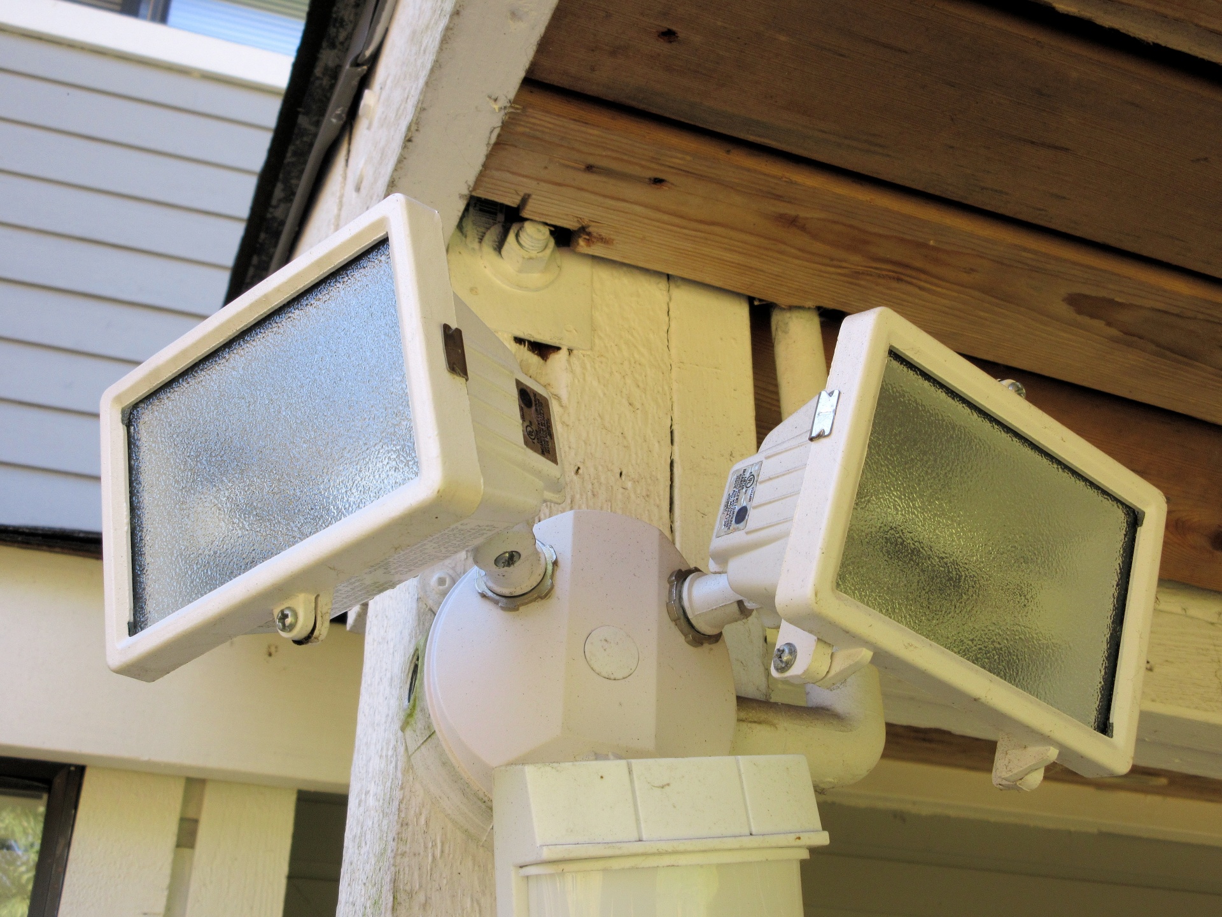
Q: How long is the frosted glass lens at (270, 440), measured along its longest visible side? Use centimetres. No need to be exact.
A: ~15 centimetres.
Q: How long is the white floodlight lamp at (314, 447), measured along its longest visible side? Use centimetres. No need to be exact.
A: ~16 centimetres.
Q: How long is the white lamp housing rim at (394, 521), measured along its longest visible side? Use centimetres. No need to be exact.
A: ~17 centimetres.
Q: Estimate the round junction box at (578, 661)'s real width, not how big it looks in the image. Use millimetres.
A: ~116 millimetres.
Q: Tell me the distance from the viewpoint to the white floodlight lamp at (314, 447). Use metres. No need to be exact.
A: ~0.58 metres.
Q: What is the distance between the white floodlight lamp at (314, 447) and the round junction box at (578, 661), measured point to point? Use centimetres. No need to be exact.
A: ~14 centimetres.
